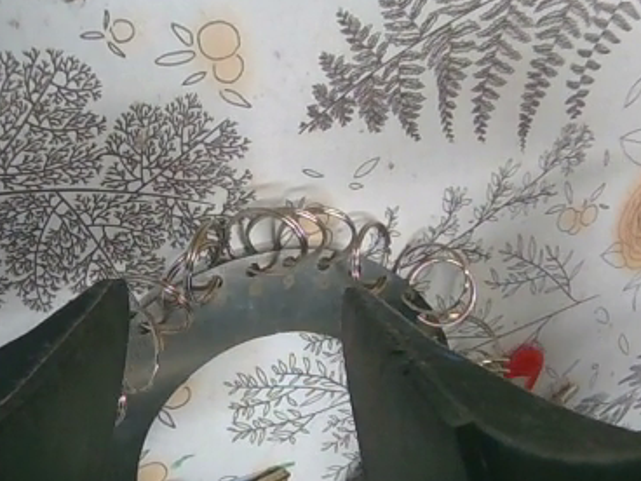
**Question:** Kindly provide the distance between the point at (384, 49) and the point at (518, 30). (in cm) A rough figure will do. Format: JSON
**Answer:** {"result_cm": 5}

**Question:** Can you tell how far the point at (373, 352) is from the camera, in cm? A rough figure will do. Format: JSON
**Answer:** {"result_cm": 11}

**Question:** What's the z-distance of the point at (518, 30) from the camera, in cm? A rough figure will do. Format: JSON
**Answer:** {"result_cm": 21}

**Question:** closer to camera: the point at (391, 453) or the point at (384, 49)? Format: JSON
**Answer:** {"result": "point at (391, 453)"}

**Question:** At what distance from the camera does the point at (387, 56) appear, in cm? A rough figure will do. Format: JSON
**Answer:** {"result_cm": 19}

